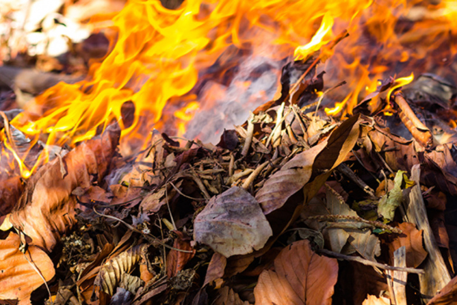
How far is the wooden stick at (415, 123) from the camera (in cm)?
103.3
